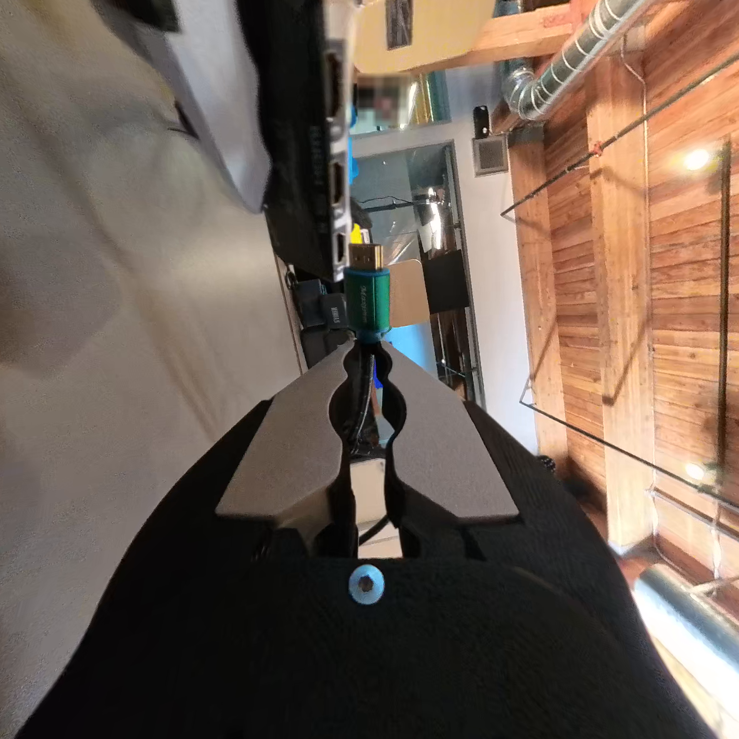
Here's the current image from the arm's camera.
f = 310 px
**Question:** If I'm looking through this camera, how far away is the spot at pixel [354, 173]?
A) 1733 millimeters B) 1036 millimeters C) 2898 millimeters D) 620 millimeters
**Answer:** C) 2898 millimeters

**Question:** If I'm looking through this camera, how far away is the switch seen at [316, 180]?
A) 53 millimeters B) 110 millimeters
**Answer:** B) 110 millimeters

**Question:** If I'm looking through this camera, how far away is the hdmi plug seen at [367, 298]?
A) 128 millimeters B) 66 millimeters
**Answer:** A) 128 millimeters

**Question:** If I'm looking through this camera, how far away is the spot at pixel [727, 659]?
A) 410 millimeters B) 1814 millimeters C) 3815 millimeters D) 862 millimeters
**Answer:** B) 1814 millimeters

